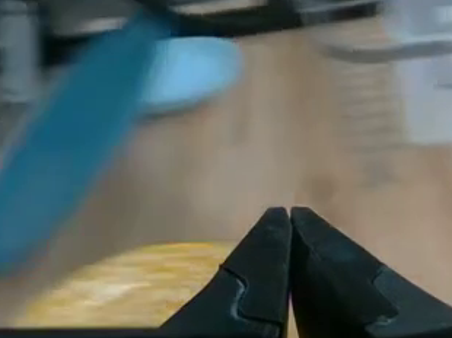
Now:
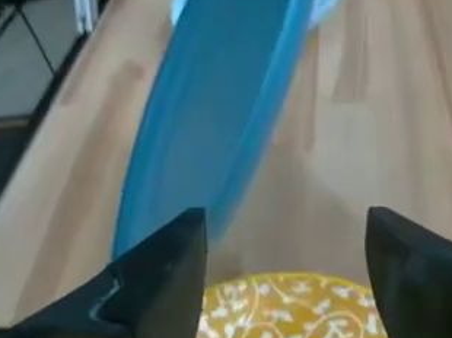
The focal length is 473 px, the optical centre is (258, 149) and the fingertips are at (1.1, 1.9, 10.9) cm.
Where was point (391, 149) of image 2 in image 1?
[264, 174]
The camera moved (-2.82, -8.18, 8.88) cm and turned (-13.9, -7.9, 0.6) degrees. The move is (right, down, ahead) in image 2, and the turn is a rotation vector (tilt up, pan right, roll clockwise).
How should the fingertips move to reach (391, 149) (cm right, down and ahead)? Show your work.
Same point in image 1: (264, 174)
Lens distortion: small
With the camera's turn undone = (264, 174) rotated by (13.9, 7.9, -0.6) degrees = (330, 57)
Disparity in y = 57 - 149 = -92 px
Pixels from centre = 57 - 149 = -92 px
Depth = (focal length * move down - pixels from centre * move ahead) / disparity = (473 * (-8.18) - (-92) * 8.88) / (-92) = (-3869.14 - (-816.96)) / (-92) = -3052.18 / (-92) = 33.2 cm
Right of the camera = (x - centre x) * depth / focal length = (391 - 258) * 33.2 / 473 = 9.3 cm
Down from the camera = (y - centre y) * depth / focal length = (149 - 149) * 33.2 / 473 = 0.0 cm
Offset = (right, down, depth) - fingertips = (9.3, 0.0, 33.2) - (1.1, 1.9, 10.9) = (8.2, -1.9, 22.3) cm
If I closed now, would that point be between the fingertips? no
